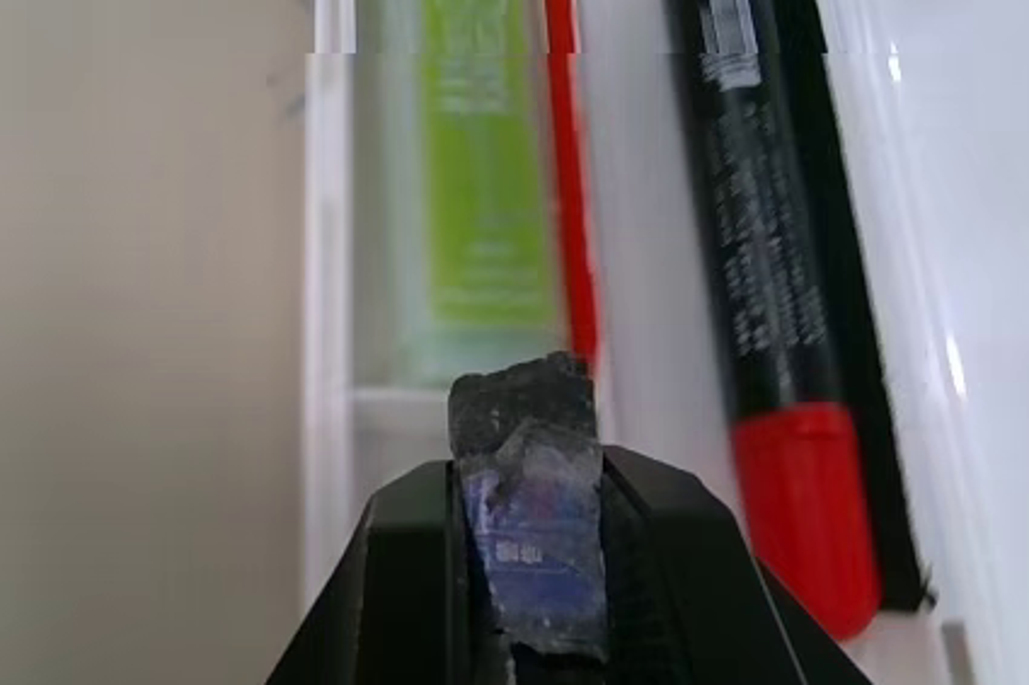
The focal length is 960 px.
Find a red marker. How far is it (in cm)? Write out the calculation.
Pixel: (795, 444)
Edge pixels: (710, 280), (815, 263)
Size in the image = sqrt((815 - 710)^2 + (280 - 263)^2) = 106 px
Actual size: about 1.6 cm
Depth = focal length * actual size / size in the image = 960 * 1.6 / 106 = 14.5 cm
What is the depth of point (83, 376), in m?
0.14
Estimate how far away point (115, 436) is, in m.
0.13
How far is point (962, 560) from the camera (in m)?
0.14
